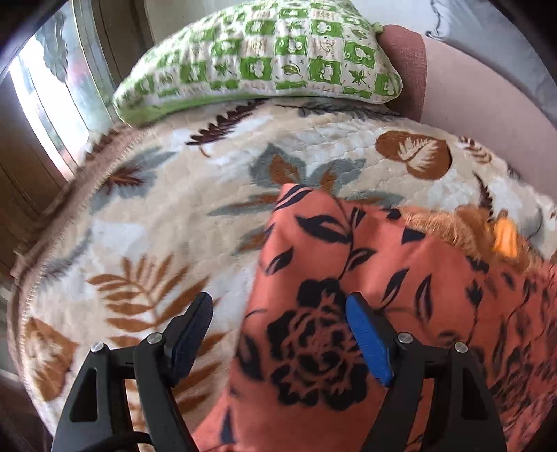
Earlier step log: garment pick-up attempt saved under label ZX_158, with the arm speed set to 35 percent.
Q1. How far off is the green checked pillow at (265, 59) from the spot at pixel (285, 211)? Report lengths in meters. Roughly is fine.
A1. 0.25

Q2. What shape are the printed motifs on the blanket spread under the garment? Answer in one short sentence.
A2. They are shaped like leaves.

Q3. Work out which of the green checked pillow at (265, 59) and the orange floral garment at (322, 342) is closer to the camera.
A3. orange floral garment

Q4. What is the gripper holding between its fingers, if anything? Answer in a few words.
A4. Nothing between its fingers

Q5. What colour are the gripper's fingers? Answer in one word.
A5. Black

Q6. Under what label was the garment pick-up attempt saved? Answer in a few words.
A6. ZX_158

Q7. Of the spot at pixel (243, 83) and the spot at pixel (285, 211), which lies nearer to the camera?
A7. spot at pixel (285, 211)

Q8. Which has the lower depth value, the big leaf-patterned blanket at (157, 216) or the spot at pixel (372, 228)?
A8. spot at pixel (372, 228)

